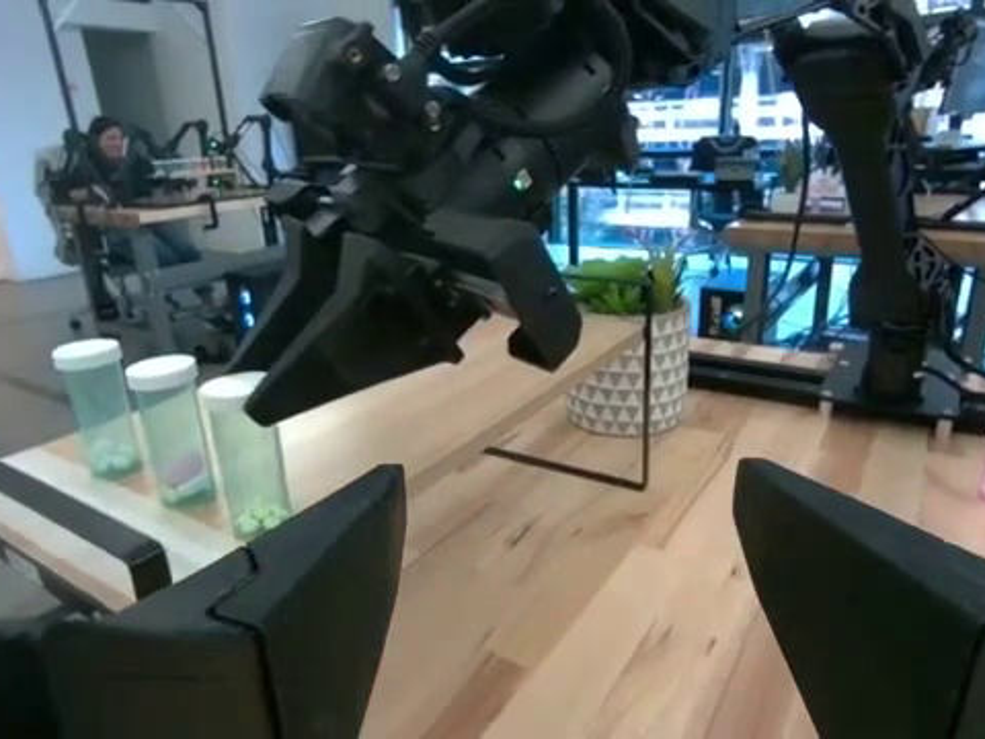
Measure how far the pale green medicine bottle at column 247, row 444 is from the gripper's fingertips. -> 178mm.
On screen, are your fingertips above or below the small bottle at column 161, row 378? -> Below.
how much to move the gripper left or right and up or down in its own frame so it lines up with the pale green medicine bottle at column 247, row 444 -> Left by 109mm and down by 55mm.
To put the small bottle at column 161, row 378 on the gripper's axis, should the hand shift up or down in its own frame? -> Down.
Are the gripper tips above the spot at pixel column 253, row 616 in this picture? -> Yes.
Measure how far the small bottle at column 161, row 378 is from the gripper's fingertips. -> 221mm.
